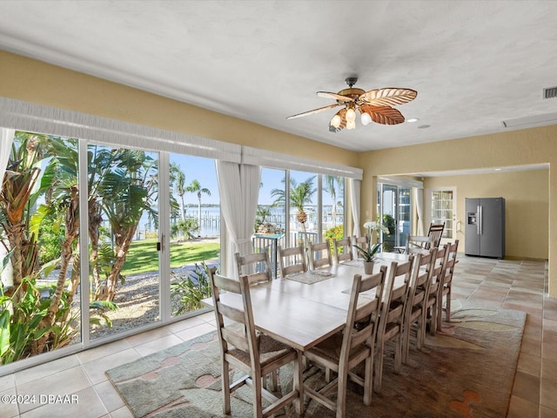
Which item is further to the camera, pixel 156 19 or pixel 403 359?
pixel 403 359

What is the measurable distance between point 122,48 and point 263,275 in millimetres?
2270

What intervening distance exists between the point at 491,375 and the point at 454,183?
25.6ft

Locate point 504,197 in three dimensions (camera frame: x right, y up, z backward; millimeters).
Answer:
(6387, 332, -8000)

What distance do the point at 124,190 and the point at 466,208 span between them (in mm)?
8761

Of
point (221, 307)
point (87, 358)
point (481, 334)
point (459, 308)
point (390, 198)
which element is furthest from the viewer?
point (390, 198)

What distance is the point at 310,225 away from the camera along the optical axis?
216 inches

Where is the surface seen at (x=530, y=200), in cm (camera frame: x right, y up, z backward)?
(680, 22, -764)

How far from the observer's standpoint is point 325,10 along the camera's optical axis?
1817mm

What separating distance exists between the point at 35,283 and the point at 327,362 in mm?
2728

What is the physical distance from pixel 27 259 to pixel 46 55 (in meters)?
1.80

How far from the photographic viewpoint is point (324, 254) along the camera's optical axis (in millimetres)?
6004

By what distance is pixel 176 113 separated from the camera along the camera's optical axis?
3.37 m

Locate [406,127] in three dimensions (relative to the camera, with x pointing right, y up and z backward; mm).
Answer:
(2069, 1311, -4559)

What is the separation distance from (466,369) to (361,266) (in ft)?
4.36

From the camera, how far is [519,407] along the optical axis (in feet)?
6.75

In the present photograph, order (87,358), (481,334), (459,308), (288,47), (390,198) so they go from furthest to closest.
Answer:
(390,198) → (459,308) → (481,334) → (87,358) → (288,47)

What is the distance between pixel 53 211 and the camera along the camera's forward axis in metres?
2.71

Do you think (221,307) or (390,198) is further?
(390,198)

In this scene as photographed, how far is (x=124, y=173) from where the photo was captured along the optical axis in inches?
123

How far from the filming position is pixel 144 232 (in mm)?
3270

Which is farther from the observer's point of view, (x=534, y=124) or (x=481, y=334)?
(x=534, y=124)

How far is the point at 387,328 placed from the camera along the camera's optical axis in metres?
2.33
